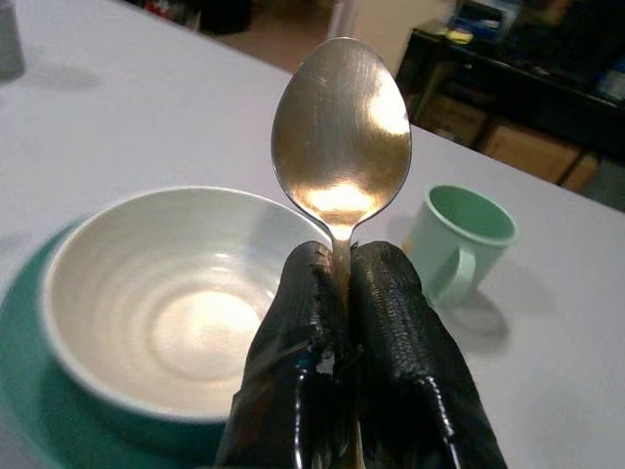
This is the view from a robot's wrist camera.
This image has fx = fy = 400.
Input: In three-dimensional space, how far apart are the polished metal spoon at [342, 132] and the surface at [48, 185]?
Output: 11.9 in
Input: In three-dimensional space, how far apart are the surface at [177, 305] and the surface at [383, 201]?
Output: 6.6 in
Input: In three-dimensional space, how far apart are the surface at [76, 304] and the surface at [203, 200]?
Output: 3.5 in
